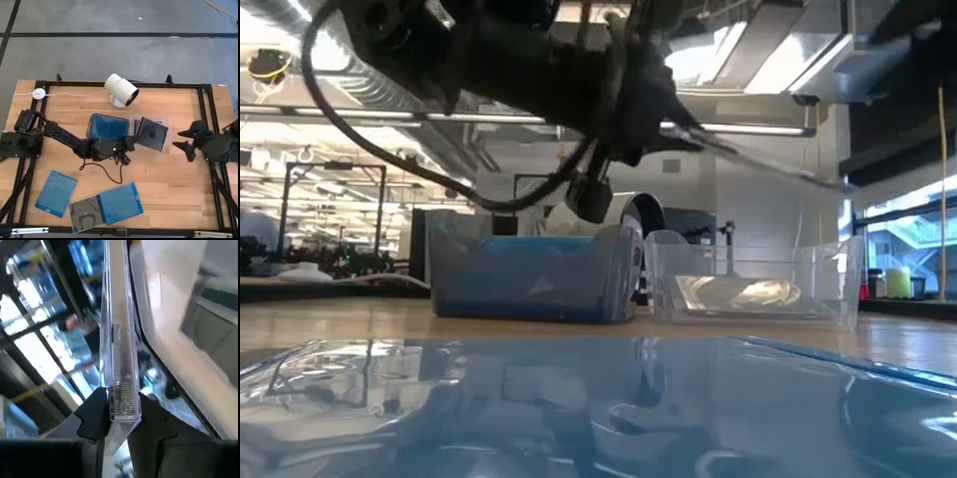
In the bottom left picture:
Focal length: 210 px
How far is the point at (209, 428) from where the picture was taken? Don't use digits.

forty-five centimetres

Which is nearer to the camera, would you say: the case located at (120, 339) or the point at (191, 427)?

the point at (191, 427)

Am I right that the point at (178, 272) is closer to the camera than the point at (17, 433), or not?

yes

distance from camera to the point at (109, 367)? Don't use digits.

nine centimetres

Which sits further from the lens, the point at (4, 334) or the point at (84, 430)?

the point at (4, 334)

